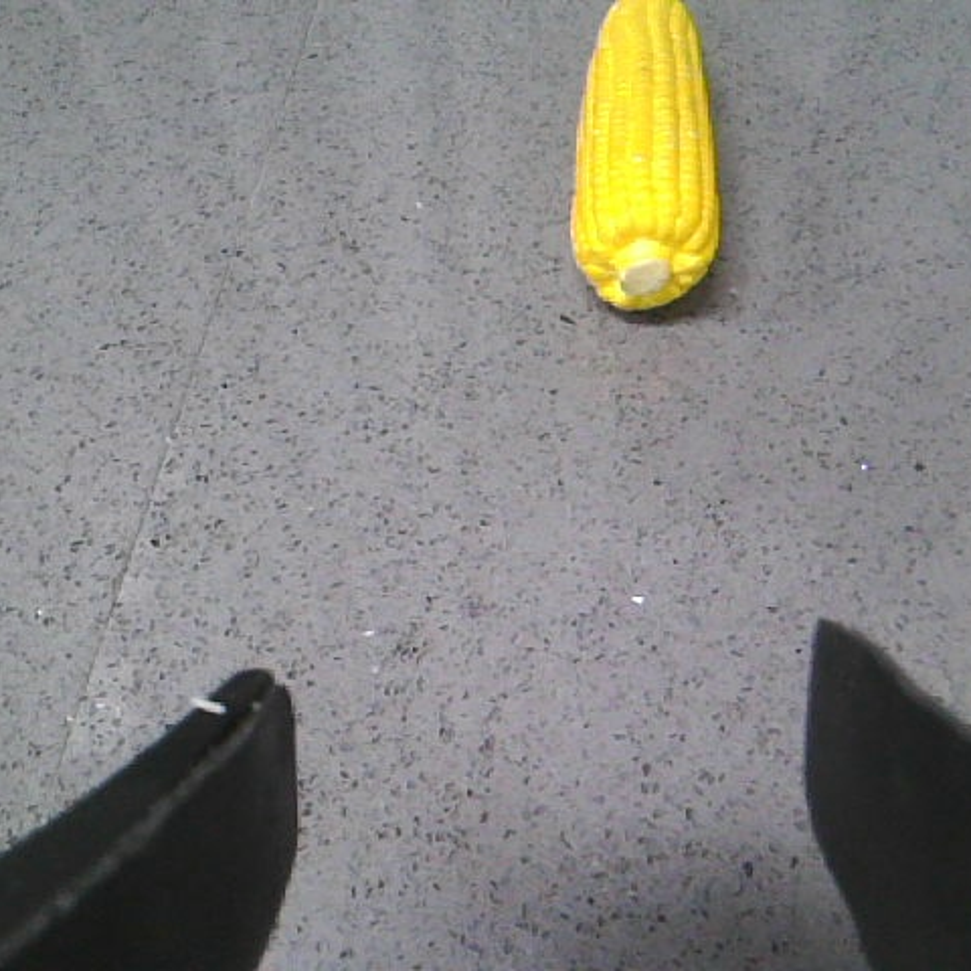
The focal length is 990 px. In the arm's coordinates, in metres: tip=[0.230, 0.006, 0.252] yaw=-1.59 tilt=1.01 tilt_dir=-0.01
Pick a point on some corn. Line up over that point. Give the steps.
Corn: at (646, 207)
Spot straight below the gripper: below the image
Gap right in the image ≈ 0.030 m
Gap up in the image ≈ 0.211 m
Image right, in the arm's axes = (cos(yaw), sin(yaw)) = (cos(-1.59), sin(-1.59)) = (-0.019, -1.000)
Image up, in the arm's axes = (-sin(yaw), cos(yaw)) = (1.000, -0.019)
Move = gap right × image right + gap up × image up = 0.030 × (-0.019, -1.000) + 0.211 × (1.000, -0.019) = (0.210, -0.034) m
Goal = tip + move = (0.230, 0.006) + (0.210, -0.034) = (0.440, -0.028) m
Distance to move = √(0.210² + (-0.034)²) = 0.213 m
Lined up already (within 0.02 m)? 0.213 ≥ 0.02, so no
